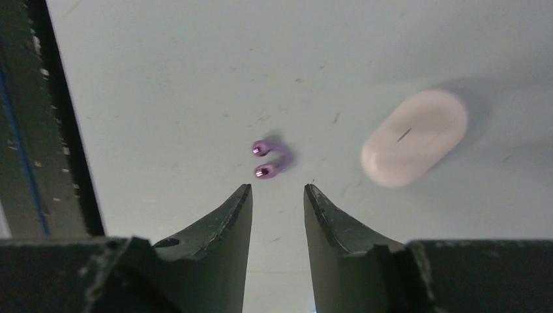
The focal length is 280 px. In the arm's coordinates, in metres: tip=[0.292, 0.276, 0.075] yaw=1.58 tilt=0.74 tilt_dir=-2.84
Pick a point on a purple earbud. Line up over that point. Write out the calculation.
Purple earbud: pixel (267, 169)
Spot straight below the gripper: (300, 165)
Gap right in the image ≈ -0.026 m
Gap up in the image ≈ -0.005 m
Image right, in the arm's axes = (cos(yaw), sin(yaw)) = (cos(1.58), sin(1.58)) = (-0.009, 1.000)
Image up, in the arm's axes = (-sin(yaw), cos(yaw)) = (-1.000, -0.009)
Move = gap right × image right + gap up × image up = -0.026 × (-0.009, 1.000) + (-0.005) × (-1.000, -0.009) = (0.005, -0.026) m
Target = tip + move = (0.292, 0.276) + (0.005, -0.026) = (0.297, 0.250) m
Distance to move = √(0.005² + (-0.026)²) = 0.026 m
Lined up already (within 0.02 m)? 0.026 ≥ 0.02, so no
